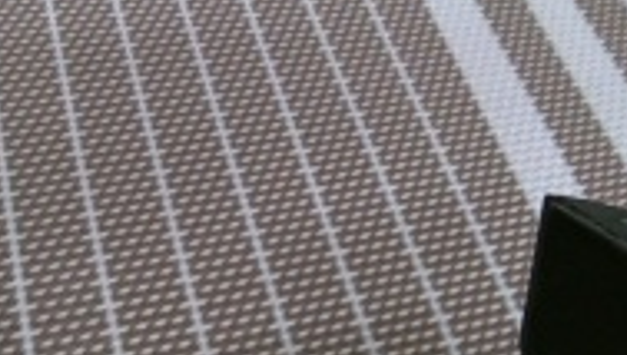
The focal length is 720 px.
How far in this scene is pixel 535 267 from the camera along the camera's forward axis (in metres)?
0.098

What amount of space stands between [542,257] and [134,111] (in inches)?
2.72

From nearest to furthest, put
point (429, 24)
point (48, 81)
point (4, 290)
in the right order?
1. point (4, 290)
2. point (48, 81)
3. point (429, 24)

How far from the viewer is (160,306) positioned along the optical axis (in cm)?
10.8

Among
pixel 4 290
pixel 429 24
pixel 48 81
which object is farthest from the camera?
pixel 429 24

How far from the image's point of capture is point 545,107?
15.0 centimetres

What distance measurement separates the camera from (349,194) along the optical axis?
5.04 inches

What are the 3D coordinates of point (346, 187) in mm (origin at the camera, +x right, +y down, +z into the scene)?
(5, 2, 128)

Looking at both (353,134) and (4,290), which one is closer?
(4,290)

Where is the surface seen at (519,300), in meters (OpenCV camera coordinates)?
(0.033, 0.020, 0.126)

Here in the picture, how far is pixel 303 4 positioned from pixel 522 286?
0.067 metres

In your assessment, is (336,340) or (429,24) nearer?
(336,340)

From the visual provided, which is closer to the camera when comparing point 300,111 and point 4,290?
point 4,290

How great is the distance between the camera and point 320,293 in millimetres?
117

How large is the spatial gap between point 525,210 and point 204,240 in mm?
58

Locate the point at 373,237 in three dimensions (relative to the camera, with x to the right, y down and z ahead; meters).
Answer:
(0.009, 0.010, 0.125)

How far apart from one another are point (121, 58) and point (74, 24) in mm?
12

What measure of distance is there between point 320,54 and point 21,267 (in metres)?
0.070

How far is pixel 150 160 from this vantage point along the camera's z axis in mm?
120

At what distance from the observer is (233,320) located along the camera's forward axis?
0.111 meters

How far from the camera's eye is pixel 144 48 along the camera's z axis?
13.2 centimetres

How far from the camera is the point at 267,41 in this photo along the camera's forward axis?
0.140 m

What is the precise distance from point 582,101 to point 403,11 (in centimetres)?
3.8
